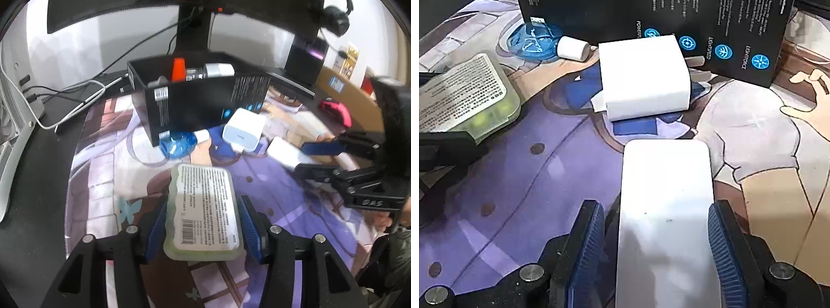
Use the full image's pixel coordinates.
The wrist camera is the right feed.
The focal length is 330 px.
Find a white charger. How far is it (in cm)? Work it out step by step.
Location: (642, 77)
Edges: (602, 83), (688, 71)
Span in pixels = sqrt((688 - 602)**2 + (83 - 71)**2) = 87 px
Real span ~ 4.2 cm
Distance from the camera = focal length * real span / span in pixels = 330 * 4.2 / 87 = 15.9 cm
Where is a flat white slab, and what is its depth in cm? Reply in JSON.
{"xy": [667, 230], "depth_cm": 12.8}
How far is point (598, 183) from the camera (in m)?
0.149
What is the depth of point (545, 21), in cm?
20.9
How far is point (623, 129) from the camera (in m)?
0.168
